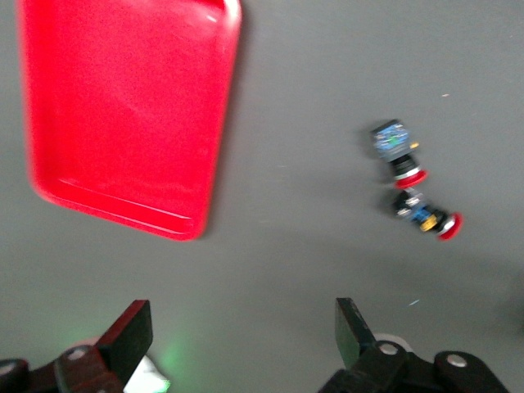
Horizontal and vertical move so the jaws point at the red tray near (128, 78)?
Options: right 16.9 cm / down 19.9 cm | right 16.9 cm / up 19.9 cm | left 16.9 cm / down 19.9 cm | left 16.9 cm / up 19.9 cm
left 16.9 cm / up 19.9 cm
Along the gripper's pointing direction, would the red tray lie beyond a 40 cm advance?
Options: Yes | No
No
